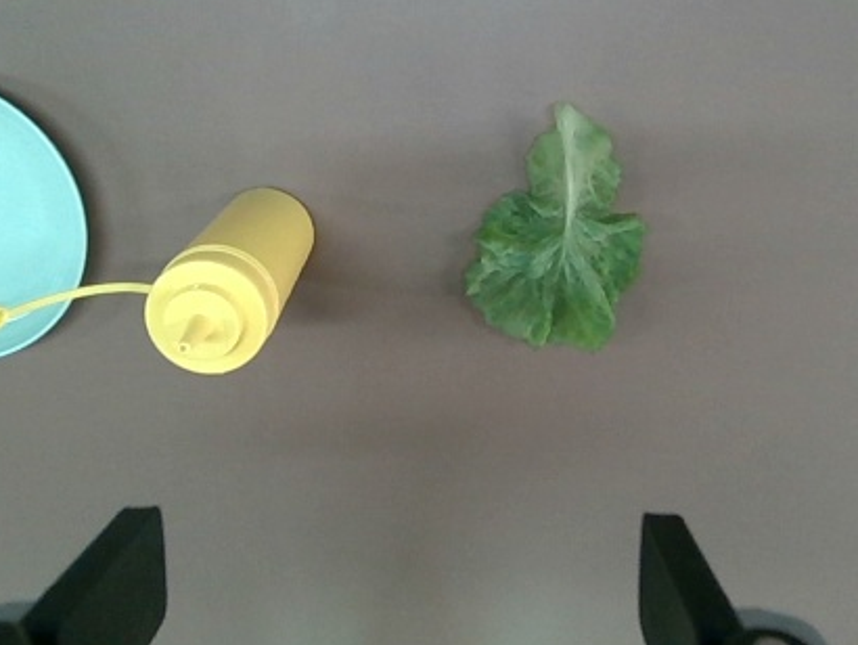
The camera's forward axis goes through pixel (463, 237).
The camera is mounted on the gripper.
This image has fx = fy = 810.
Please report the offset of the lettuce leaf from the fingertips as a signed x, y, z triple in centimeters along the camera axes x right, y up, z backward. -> (7.4, 4.8, -38.6)
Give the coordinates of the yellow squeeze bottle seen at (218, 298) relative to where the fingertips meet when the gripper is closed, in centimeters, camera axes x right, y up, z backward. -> (-10.8, 3.1, -23.0)
